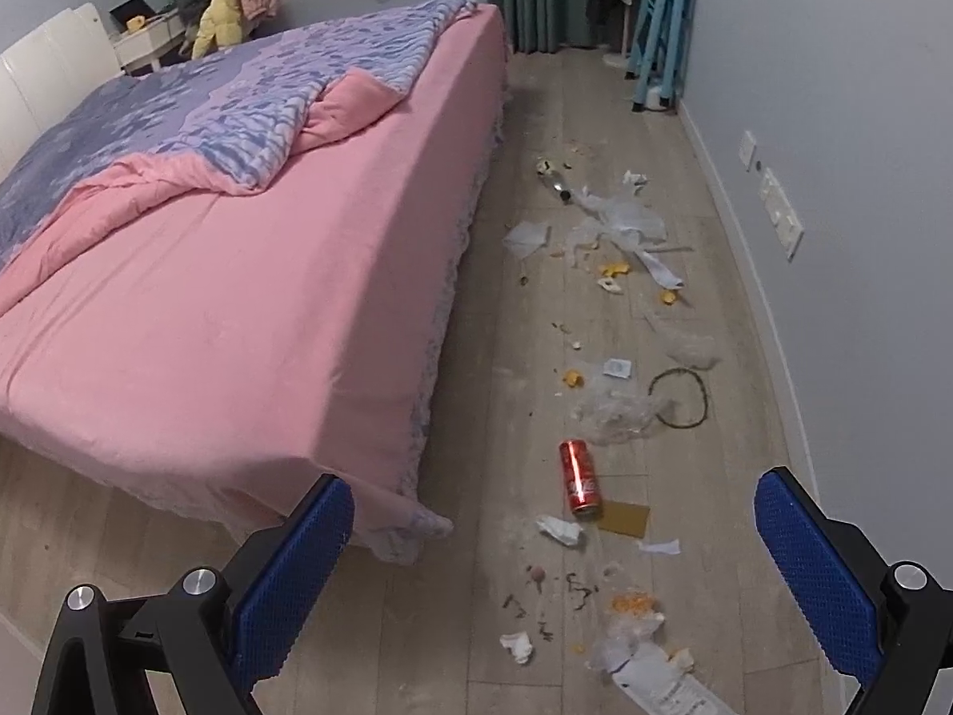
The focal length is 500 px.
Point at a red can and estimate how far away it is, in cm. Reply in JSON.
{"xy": [578, 476], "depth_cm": 87.5}
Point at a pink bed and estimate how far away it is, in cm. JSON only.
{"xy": [221, 315], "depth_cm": 61.8}
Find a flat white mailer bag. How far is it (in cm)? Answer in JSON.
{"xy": [681, 703], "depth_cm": 62.5}
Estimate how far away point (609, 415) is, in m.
0.99
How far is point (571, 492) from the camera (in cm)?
86.8
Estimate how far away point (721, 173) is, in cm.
142.7
